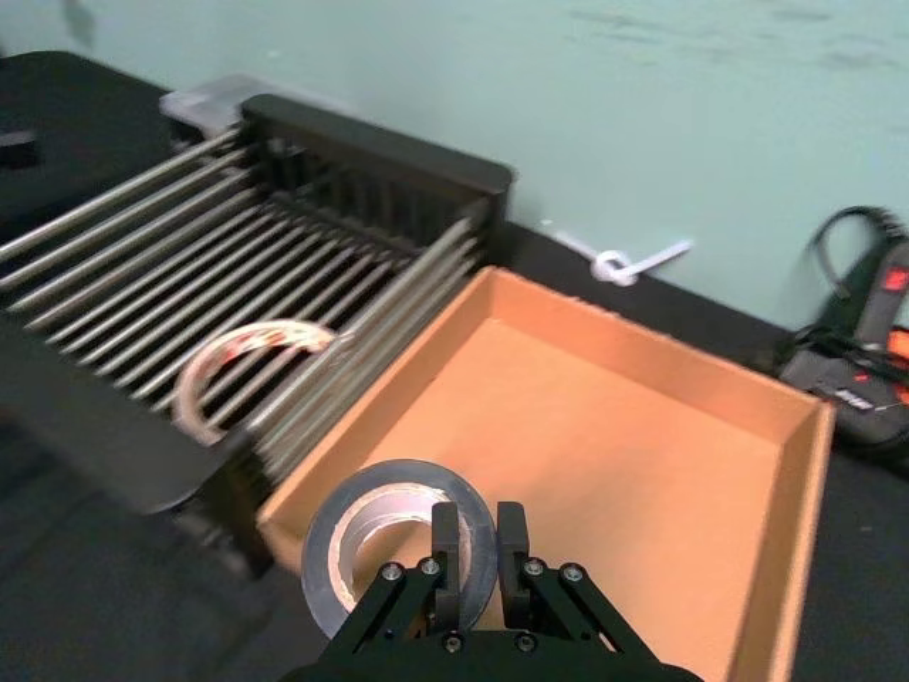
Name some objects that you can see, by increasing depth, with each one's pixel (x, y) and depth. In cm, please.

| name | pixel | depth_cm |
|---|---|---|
| black power tool | [855, 357] | 28.6 |
| orange cardboard box | [686, 482] | 28.8 |
| beige tape roll | [193, 378] | 29.7 |
| black metal roller rack | [358, 229] | 40.6 |
| clear plastic container | [209, 108] | 47.8 |

